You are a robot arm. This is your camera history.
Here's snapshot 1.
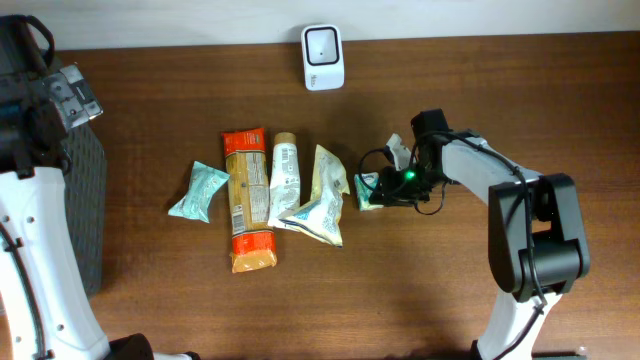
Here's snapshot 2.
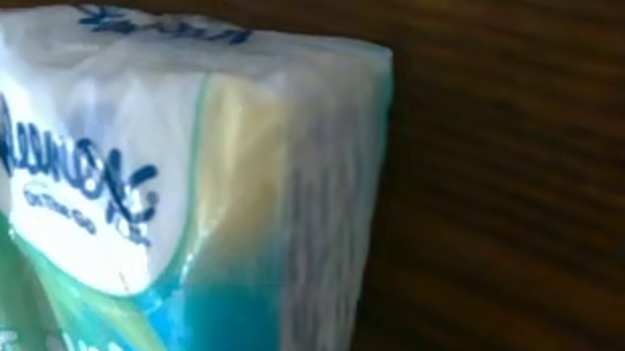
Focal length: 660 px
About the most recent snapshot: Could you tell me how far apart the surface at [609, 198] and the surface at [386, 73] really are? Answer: ~1 inch
